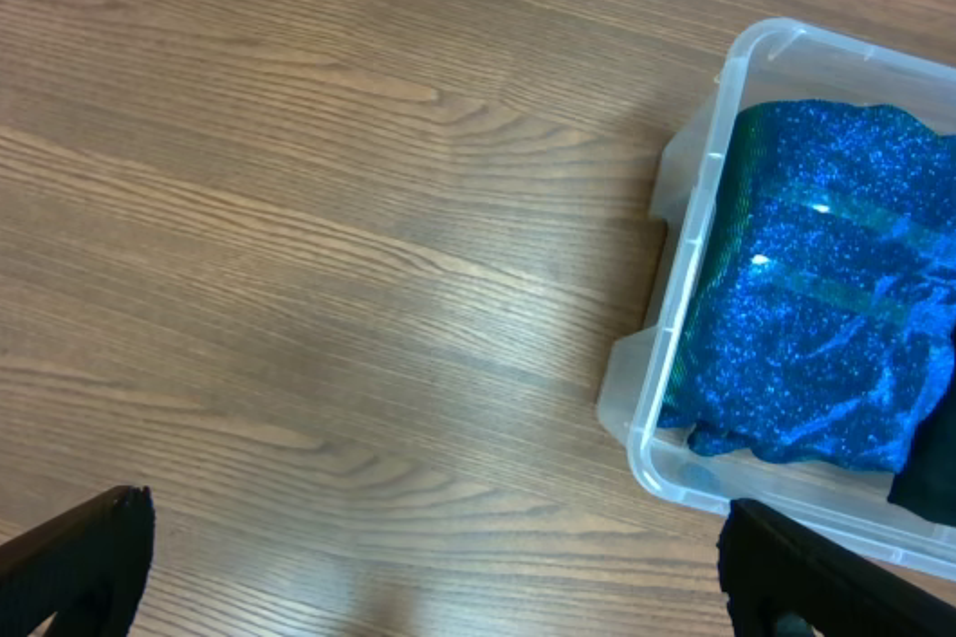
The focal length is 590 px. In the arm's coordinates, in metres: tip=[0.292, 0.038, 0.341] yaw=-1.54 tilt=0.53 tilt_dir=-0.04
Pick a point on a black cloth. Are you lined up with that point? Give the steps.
Black cloth: pixel (949, 484)
Spot straight below the gripper: (415, 389)
Offset right in the image ≈ 0.319 m
Offset up in the image ≈ -0.049 m
Image right, in the arm's axes = (cos(yaw), sin(yaw)) = (cos(-1.54), sin(-1.54)) = (0.031, -1.000)
Image up, in the arm's axes = (-sin(yaw), cos(yaw)) = (1.000, 0.031)
Move = offset right × image right + offset up × image up = 0.319 × (0.031, -1.000) + (-0.049) × (1.000, 0.031) = (-0.039, -0.321) m
New position = tip + move = (0.292, 0.038) + (-0.039, -0.321) = (0.253, -0.283) m
Distance to move = √((-0.039)² + (-0.321)²) = 0.323 m
Lined up (within 0.02 m)? 0.323 ≥ 0.02, so no
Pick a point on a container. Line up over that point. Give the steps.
Container: pixel (794, 62)
Spot straight below the gripper: (415, 389)
Offset right in the image ≈ 0.219 m
Offset up in the image ≈ 0.198 m
Image right, in the arm's axes = (cos(yaw), sin(yaw)) = (cos(-1.54), sin(-1.54)) = (0.031, -1.000)
Image up, in the arm's axes = (-sin(yaw), cos(yaw)) = (1.000, 0.031)
Move = offset right × image right + offset up × image up = 0.219 × (0.031, -1.000) + 0.198 × (1.000, 0.031) = (0.205, -0.213) m
New position = tip + move = (0.292, 0.038) + (0.205, -0.213) = (0.497, -0.175) m
Distance to move = √(0.205² + (-0.213)²) = 0.296 m
Already lined up (within 0.02 m)? 0.296 ≥ 0.02, so no
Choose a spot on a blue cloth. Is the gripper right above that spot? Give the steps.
Blue cloth: pixel (861, 201)
Spot straight below the gripper: (415, 389)
Offset right in the image ≈ 0.247 m
Offset up in the image ≈ 0.113 m
Image right, in the arm's axes = (cos(yaw), sin(yaw)) = (cos(-1.54), sin(-1.54)) = (0.031, -1.000)
Image up, in the arm's axes = (-sin(yaw), cos(yaw)) = (1.000, 0.031)
Move = offset right × image right + offset up × image up = 0.247 × (0.031, -1.000) + 0.113 × (1.000, 0.031) = (0.121, -0.243) m
New position = tip + move = (0.292, 0.038) + (0.121, -0.243) = (0.413, -0.205) m
Distance to move = √(0.121² + (-0.243)²) = 0.271 m
Lined up (within 0.02 m)? 0.271 ≥ 0.02, so no
